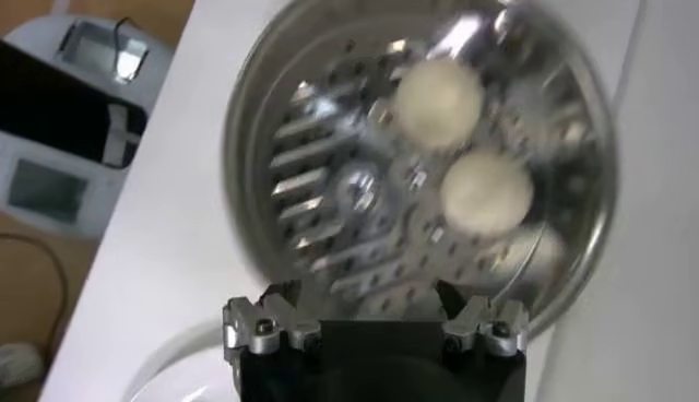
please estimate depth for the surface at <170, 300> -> Estimated at 17.0 inches.
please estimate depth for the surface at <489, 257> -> Estimated at 13.3 inches.
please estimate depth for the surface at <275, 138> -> Estimated at 12.2 inches.
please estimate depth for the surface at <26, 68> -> Estimated at 25.7 inches.
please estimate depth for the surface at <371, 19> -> Estimated at 12.5 inches.
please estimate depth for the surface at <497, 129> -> Estimated at 13.6 inches.
